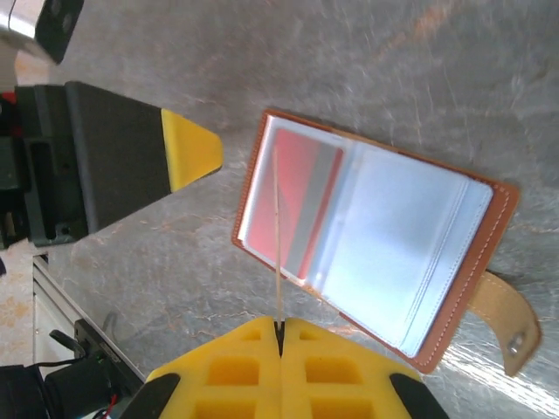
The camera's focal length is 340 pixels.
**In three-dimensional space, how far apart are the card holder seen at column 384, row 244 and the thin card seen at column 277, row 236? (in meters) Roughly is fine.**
0.07

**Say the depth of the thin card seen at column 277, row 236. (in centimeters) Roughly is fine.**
22

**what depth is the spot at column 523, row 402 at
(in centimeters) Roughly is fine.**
16

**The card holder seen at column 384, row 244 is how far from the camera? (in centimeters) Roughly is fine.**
18

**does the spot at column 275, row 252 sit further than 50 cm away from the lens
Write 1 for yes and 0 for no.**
0

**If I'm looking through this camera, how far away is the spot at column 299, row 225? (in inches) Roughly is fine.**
9

